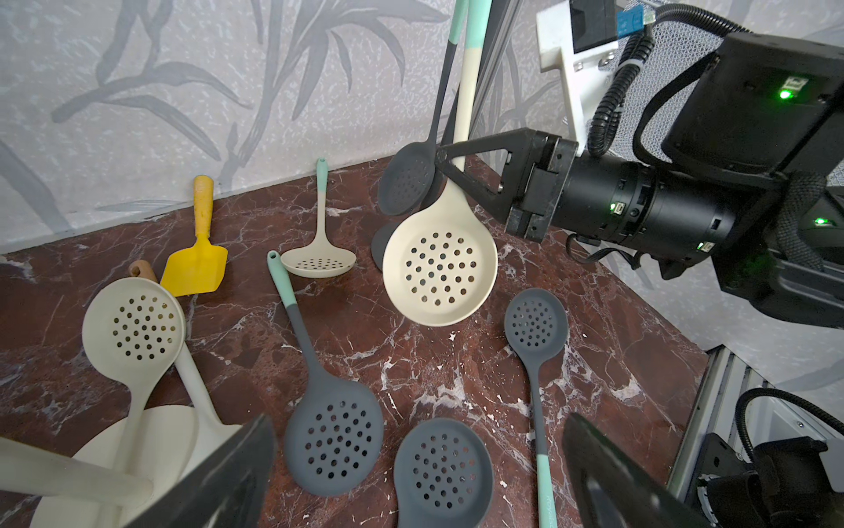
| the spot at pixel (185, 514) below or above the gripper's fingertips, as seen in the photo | below |
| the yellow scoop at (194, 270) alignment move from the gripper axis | left: 295 millimetres, down: 96 millimetres |
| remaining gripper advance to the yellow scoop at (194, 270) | 280 millimetres |
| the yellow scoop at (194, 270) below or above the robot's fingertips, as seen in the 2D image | above |
